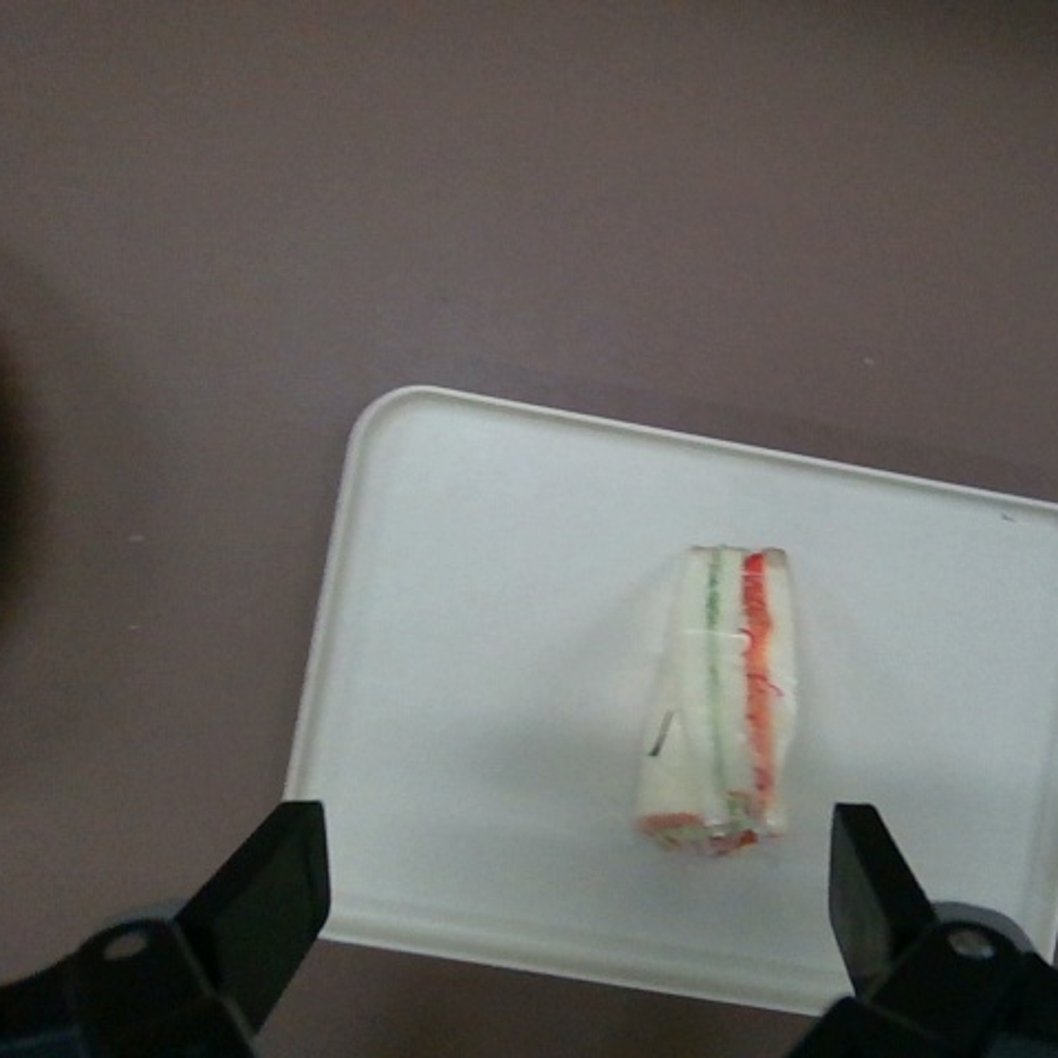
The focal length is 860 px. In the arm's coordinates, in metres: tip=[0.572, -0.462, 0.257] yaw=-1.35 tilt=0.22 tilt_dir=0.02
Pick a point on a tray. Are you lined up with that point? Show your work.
Tray: pixel (508, 541)
Going straight down, the gripper lands at: (600, 673)
Error right in the picture ≈ -0.044 m
Error up in the picture ≈ 0.065 m
Picture right, in the arm's axes = (cos(yaw), sin(yaw)) = (cos(-1.35), sin(-1.35)) = (0.219, -0.976)
Picture up, in the arm's axes = (-sin(yaw), cos(yaw)) = (0.976, 0.219)
Move = error right × picture right + error up × picture up = -0.044 × (0.219, -0.976) + 0.065 × (0.976, 0.219) = (0.054, 0.057) m
New position = tip + move = (0.572, -0.462) + (0.054, 0.057) = (0.626, -0.405) m
Length of the move = √(0.054² + 0.057²) = 0.079 m
Lined up (within 0.02 m)? 0.079 ≥ 0.02, so no
